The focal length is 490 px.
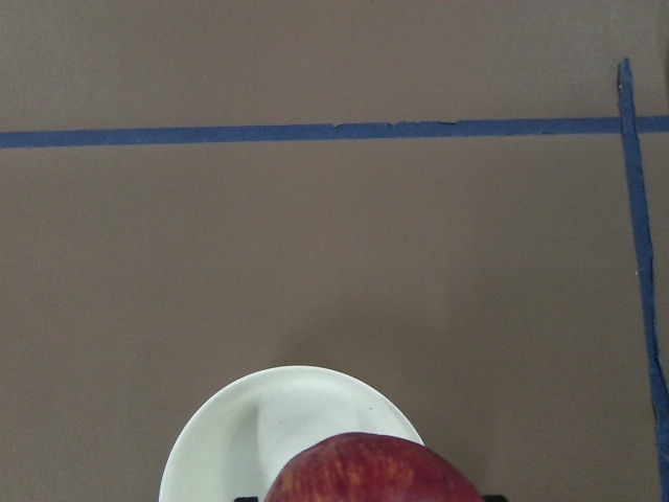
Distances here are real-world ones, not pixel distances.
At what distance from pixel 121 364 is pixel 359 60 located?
21.7 centimetres

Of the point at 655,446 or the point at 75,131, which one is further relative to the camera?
the point at 75,131

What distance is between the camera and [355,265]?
268 millimetres

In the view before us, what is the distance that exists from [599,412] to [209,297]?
0.216 metres

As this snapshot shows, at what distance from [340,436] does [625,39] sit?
0.276 m

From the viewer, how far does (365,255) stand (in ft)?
0.880

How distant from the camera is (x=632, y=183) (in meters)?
0.269

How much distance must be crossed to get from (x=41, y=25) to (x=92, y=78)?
0.049 metres

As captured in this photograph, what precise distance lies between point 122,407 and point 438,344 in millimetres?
172

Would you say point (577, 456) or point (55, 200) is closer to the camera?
point (577, 456)

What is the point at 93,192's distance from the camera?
27.6cm

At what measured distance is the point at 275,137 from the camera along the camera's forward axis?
0.915ft

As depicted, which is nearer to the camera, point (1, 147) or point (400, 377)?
point (400, 377)

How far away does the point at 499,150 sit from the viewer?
27.5 centimetres

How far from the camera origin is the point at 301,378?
0.236 metres

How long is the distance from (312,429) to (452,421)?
0.074m

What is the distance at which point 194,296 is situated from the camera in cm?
26.7

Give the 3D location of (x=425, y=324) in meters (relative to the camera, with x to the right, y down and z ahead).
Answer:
(0.049, 0.038, 0.262)

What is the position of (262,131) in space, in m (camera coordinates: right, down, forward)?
(-0.041, -0.070, 0.279)

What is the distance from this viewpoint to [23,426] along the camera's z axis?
0.260 metres

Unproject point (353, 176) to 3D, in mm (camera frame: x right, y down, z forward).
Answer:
(11, -44, 274)
